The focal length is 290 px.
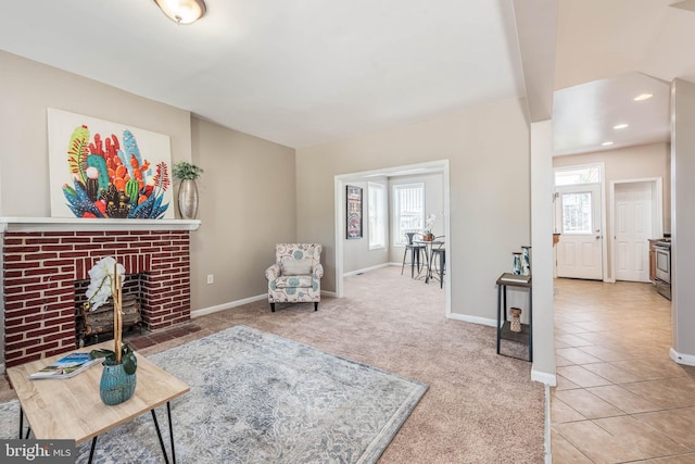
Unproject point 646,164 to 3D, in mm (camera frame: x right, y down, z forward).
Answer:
(5417, -1219, 5180)

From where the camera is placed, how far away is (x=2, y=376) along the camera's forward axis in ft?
7.20

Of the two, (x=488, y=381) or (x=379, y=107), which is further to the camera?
(x=379, y=107)

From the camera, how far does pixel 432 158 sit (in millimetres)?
3727

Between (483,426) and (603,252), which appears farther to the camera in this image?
(603,252)

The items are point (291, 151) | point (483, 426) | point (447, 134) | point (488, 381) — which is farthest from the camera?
point (291, 151)

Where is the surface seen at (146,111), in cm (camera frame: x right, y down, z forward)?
(-218, -131, 310)

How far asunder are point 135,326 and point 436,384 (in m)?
3.31

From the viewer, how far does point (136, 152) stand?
2.97 m

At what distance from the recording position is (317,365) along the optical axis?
2381 millimetres

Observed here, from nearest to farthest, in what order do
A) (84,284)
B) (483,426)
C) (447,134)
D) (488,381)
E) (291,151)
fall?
(483,426) < (488,381) < (84,284) < (447,134) < (291,151)

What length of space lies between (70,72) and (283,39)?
210 centimetres

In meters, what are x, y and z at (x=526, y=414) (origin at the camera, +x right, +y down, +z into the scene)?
(1.11, 1.13, 1.77)

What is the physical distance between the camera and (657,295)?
14.9ft

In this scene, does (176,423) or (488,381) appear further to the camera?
(488,381)

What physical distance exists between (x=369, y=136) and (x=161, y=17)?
2.87 metres

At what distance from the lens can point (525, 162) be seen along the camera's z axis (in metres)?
3.12

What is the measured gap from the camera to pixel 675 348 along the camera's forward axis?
2.47m

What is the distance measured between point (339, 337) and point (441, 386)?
1200 millimetres

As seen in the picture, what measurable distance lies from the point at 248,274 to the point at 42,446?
335 centimetres

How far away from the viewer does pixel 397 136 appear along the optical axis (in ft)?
13.3

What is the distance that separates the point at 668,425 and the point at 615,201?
5.35m

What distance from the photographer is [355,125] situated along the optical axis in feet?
13.1
